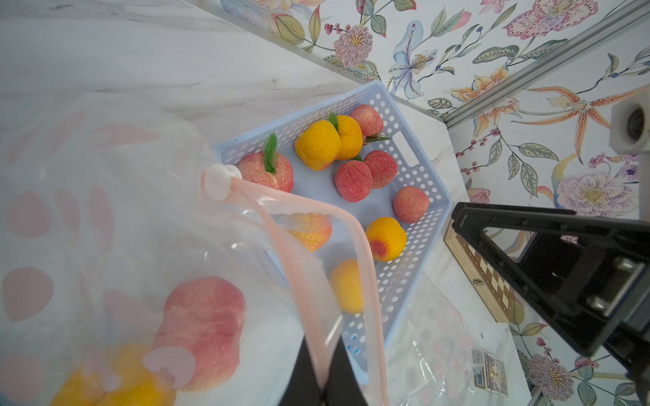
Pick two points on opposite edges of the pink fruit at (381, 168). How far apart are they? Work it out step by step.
True span: about 5.6 cm
Edges: (376, 150), (387, 184)
Span in the image = sqrt((387 - 376)^2 + (184 - 150)^2) = 36 px
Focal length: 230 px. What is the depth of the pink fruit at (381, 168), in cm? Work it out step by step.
Distance = focal length * true span / span in the image = 230 * 5.6 / 36 = 35.8 cm
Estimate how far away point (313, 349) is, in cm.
7.3
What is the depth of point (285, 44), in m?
0.42
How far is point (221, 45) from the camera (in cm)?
33.2
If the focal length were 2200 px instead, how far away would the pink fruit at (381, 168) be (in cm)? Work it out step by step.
Distance = focal length * true span / span in the image = 2200 * 5.6 / 36 = 342.2 cm
